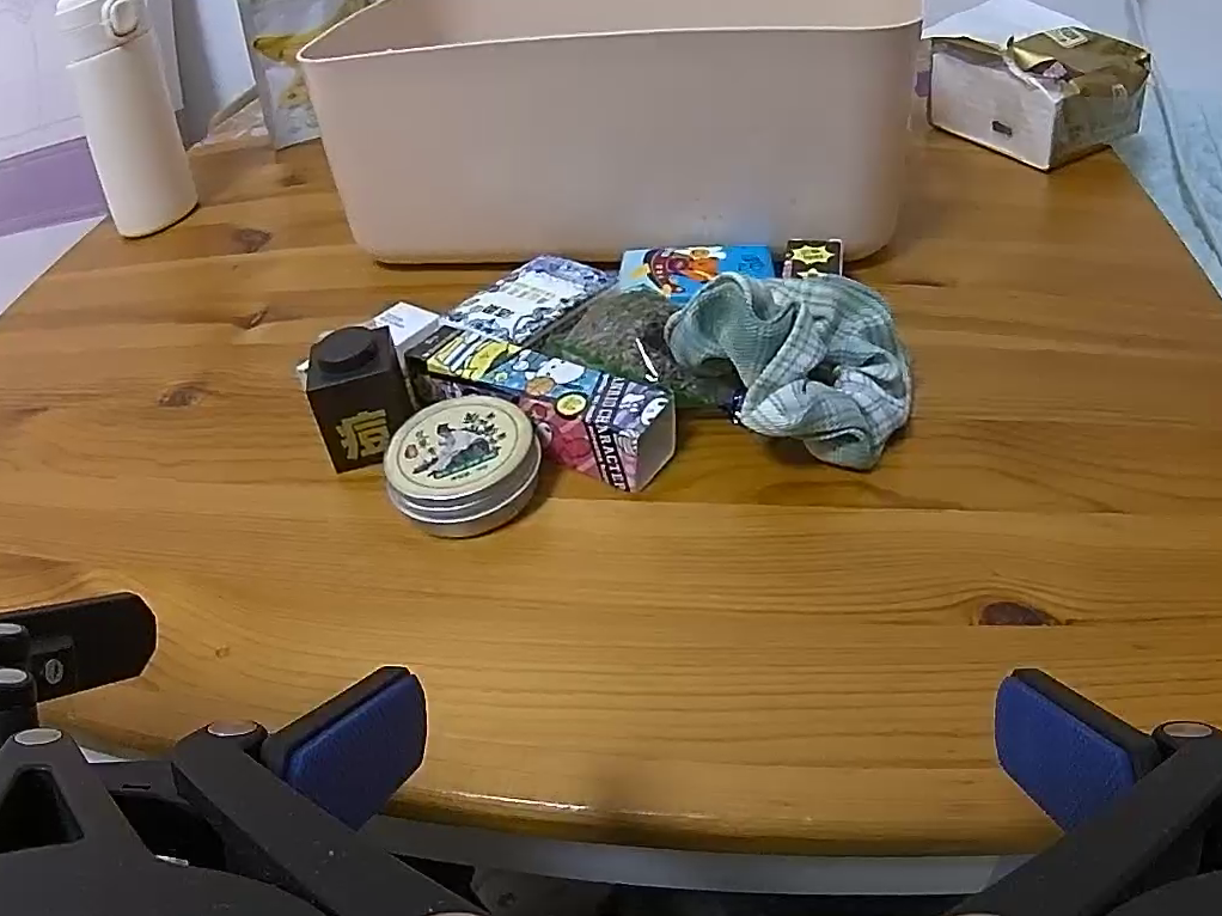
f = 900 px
**How far is the white bottle at [116, 74] located from the dark brown cube box at [355, 382]?**
The dark brown cube box at [355, 382] lies at a distance from the white bottle at [116, 74] of about 367 millimetres.

**What does the green cloth at [820, 360] measure across?**
From the image, the width of the green cloth at [820, 360] is estimated at 89 millimetres.

**Please report the distance between the lens and the green cloth at [820, 360].**
The picture puts the green cloth at [820, 360] at a depth of 295 millimetres.

